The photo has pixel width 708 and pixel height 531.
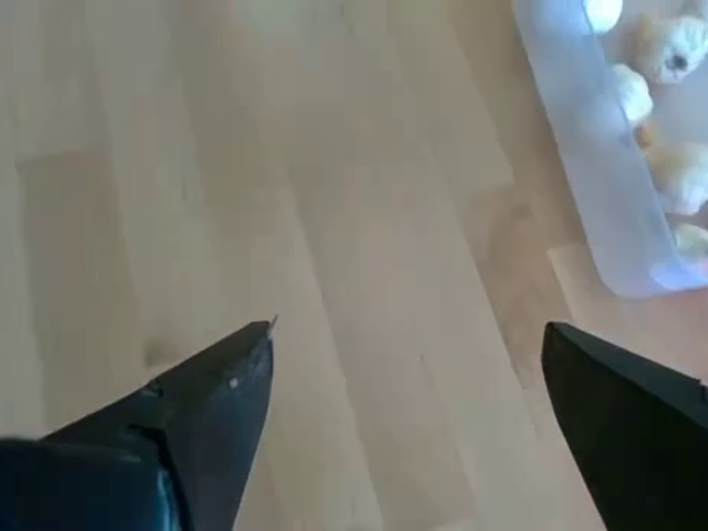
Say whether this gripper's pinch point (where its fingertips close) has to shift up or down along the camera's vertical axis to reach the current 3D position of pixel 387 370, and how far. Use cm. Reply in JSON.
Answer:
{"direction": "down", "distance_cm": 3.7}

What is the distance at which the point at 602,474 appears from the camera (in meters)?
0.090

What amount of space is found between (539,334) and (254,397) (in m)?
0.219

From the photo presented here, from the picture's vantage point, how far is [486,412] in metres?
0.254

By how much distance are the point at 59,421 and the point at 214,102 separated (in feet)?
0.625

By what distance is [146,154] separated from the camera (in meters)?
0.276

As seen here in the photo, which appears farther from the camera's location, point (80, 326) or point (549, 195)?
point (549, 195)

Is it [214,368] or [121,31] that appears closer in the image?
[214,368]

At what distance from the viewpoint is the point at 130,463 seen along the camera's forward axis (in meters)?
0.054

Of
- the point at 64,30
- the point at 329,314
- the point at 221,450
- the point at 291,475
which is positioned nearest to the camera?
the point at 221,450

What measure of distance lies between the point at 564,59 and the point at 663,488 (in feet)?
0.990

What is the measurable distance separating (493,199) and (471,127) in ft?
0.171

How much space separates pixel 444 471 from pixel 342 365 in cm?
7.4

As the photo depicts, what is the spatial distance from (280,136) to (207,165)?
0.047 metres

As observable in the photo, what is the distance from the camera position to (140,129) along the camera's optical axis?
28.1 cm

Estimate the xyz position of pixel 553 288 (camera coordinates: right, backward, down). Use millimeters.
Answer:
(119, -281, 14)

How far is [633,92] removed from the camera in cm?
28.2

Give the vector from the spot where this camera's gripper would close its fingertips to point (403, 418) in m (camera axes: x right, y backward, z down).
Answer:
(0.011, -0.139, 0.060)

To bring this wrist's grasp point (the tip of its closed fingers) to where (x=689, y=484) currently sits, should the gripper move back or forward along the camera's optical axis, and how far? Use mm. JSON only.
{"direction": "back", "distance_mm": 42}

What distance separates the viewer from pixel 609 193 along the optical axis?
281 millimetres

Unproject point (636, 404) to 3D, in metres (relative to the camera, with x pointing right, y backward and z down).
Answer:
(0.047, -0.078, 0.023)

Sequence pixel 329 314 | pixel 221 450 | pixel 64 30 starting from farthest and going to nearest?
1. pixel 64 30
2. pixel 329 314
3. pixel 221 450

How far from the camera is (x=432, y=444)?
245mm

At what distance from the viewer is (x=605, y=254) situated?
0.289m

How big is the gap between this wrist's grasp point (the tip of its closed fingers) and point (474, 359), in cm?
16.5

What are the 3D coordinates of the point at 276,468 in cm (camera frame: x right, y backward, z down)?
(-3.7, -23.3, 9.8)
